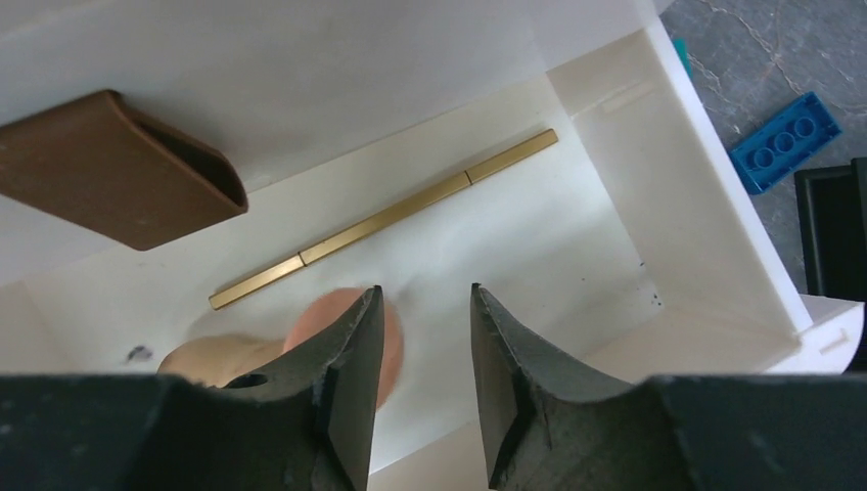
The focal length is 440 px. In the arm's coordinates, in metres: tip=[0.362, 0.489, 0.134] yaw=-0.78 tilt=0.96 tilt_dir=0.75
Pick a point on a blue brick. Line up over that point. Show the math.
Blue brick: at (769, 155)
Going straight down, the gripper lands at: (422, 293)
Offset right in the image ≈ 0.214 m
Offset up in the image ≈ 0.081 m
Image right, in the arm's axes = (cos(yaw), sin(yaw)) = (cos(-0.78), sin(-0.78)) = (0.711, -0.703)
Image up, in the arm's axes = (-sin(yaw), cos(yaw)) = (0.703, 0.711)
Move = offset right × image right + offset up × image up = 0.214 × (0.711, -0.703) + 0.081 × (0.703, 0.711) = (0.209, -0.093) m
Target = tip + move = (0.362, 0.489) + (0.209, -0.093) = (0.571, 0.396) m
Distance to move = √(0.209² + (-0.093)²) = 0.229 m
Lined up before the move (within 0.02 m)? 0.229 ≥ 0.02, so no
